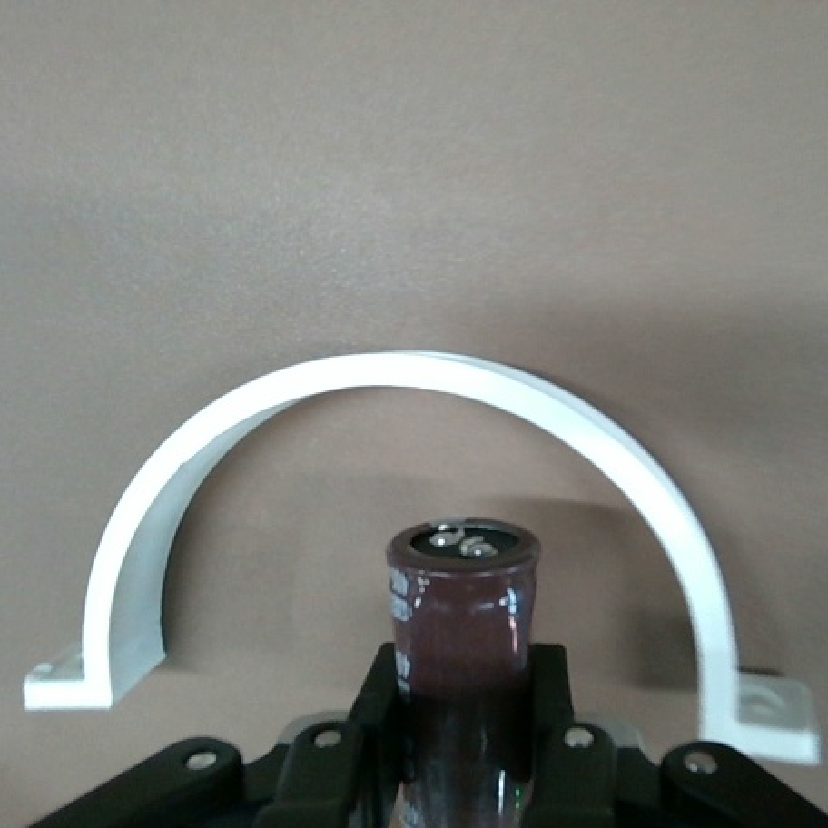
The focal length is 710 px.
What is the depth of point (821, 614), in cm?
17.7
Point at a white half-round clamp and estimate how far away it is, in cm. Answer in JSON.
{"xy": [759, 716], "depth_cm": 16.3}
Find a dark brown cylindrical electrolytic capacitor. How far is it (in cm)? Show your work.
Pixel: (462, 572)
Edge pixels: (400, 688), (527, 688)
Span in the image = 527 - 400 = 127 px
Actual span ≈ 2.4 cm
Depth = focal length * actual span / span in the image = 710 * 2.4 / 127 = 13.4 cm
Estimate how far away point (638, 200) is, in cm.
16.4
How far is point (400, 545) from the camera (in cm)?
13.6
